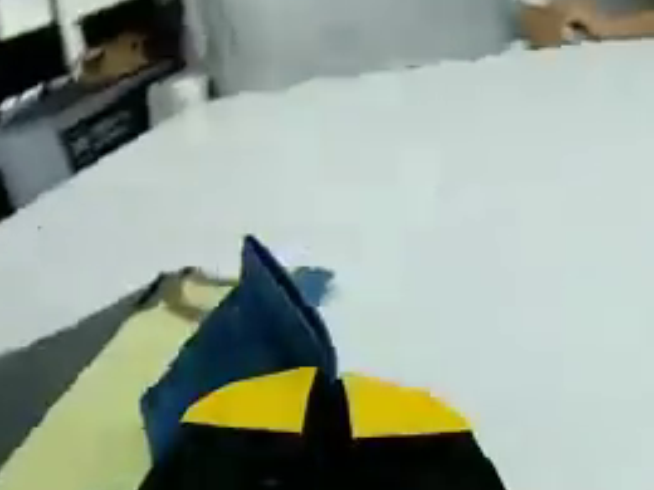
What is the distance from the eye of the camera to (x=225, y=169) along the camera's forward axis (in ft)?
2.536

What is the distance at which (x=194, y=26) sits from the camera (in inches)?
100.16

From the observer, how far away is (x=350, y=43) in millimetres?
2777

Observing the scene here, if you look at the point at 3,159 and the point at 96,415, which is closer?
the point at 96,415

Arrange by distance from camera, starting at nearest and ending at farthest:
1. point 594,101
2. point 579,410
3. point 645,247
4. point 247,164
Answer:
point 579,410, point 645,247, point 594,101, point 247,164

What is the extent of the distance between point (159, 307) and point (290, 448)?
1.346ft

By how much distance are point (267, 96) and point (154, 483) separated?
1152 mm

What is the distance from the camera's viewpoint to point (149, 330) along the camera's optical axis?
439 millimetres

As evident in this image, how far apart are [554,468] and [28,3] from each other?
524.6 centimetres

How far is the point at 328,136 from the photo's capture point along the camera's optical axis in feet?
2.595

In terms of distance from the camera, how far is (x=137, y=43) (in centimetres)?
253.7

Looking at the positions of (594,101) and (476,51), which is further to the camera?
(476,51)

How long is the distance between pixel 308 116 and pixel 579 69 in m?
0.473

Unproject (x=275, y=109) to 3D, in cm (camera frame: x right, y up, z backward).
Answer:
(-10.4, 27.2, -104.4)

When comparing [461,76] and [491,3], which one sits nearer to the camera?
[461,76]

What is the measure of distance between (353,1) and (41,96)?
1902 mm

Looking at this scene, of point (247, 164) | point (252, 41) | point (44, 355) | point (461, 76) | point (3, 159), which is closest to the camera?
point (44, 355)

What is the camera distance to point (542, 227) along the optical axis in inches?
16.59

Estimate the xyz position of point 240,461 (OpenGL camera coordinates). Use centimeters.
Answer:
(-1.4, -3.7, -8.3)

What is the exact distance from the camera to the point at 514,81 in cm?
78.2

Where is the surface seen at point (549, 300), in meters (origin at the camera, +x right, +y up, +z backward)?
(0.151, -0.043, -0.342)

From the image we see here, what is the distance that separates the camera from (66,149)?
7.244ft

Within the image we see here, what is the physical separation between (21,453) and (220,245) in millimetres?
304
